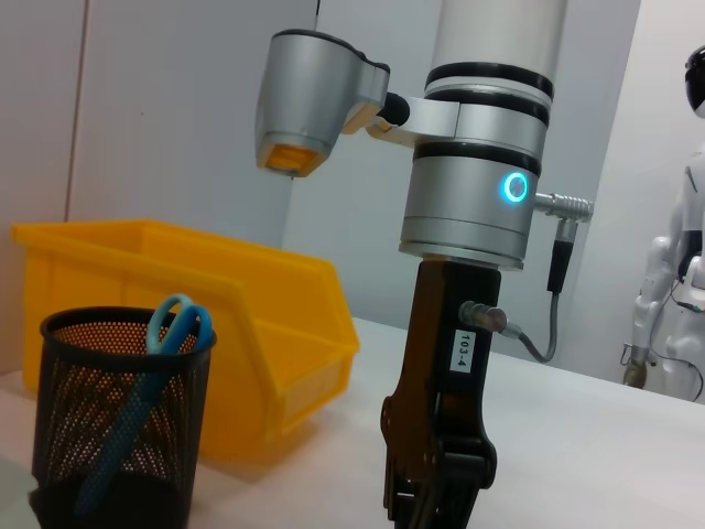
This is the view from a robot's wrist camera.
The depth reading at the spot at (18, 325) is 517 mm.
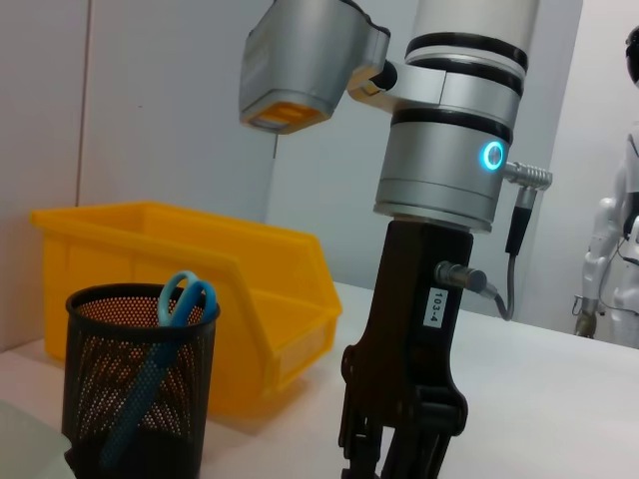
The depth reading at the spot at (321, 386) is 515 mm.
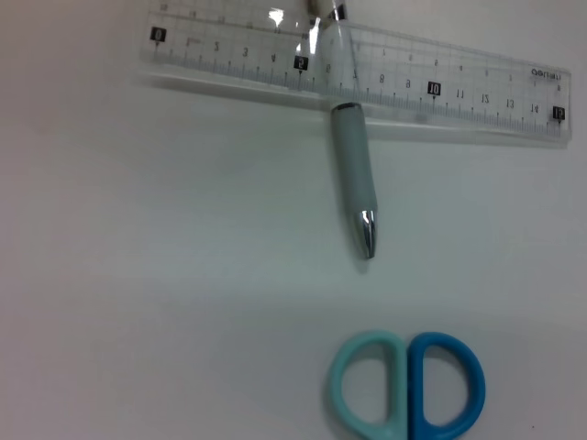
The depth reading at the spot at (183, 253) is 200 mm.
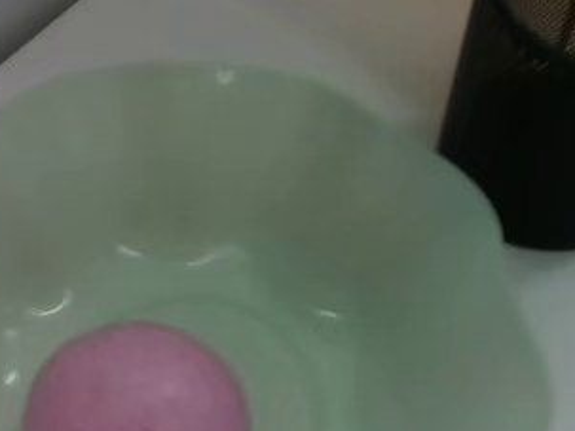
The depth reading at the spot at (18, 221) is 388 mm.
